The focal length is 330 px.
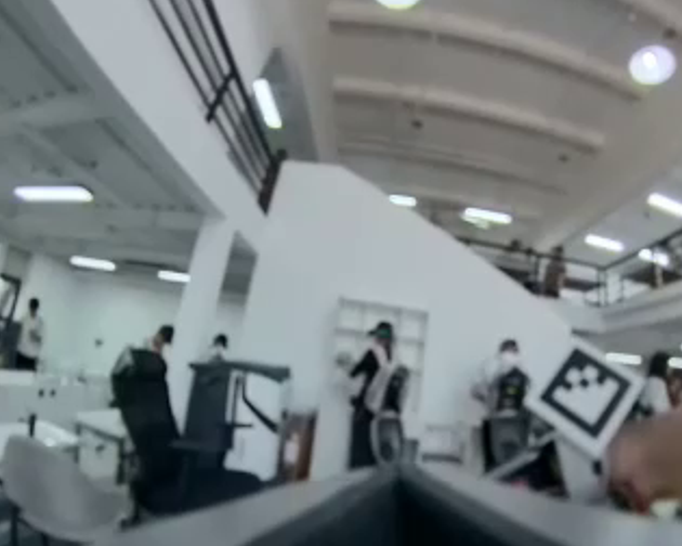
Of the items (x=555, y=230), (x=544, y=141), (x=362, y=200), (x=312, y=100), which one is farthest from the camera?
(x=555, y=230)

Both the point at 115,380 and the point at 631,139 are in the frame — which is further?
the point at 631,139

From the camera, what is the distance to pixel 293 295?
3678 mm

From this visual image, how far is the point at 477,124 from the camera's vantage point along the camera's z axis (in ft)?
19.182

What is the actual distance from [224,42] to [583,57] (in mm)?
5365

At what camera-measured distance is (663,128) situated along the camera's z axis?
3.626m

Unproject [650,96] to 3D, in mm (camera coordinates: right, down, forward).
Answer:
(5115, -3265, 3837)

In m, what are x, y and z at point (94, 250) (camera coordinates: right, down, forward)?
(-4.700, -0.516, 5.674)

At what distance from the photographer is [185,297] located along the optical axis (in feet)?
9.304

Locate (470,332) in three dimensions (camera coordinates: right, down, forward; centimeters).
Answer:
(145.2, 66.1, 342.8)

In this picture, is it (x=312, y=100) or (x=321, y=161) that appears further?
(x=321, y=161)

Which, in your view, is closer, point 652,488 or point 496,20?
point 652,488

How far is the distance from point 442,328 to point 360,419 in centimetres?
140.8

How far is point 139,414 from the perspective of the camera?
1.412 metres

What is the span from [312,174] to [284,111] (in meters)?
2.700

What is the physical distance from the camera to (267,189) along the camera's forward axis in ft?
13.544

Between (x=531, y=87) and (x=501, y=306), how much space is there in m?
4.274

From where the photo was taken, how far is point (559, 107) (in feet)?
16.559

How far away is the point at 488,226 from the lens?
845.6 cm

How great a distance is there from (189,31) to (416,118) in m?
4.887

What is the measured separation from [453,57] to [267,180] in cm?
374.6

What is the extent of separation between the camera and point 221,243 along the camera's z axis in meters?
3.053

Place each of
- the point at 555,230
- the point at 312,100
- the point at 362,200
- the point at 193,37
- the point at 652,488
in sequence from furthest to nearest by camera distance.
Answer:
the point at 555,230, the point at 312,100, the point at 362,200, the point at 193,37, the point at 652,488
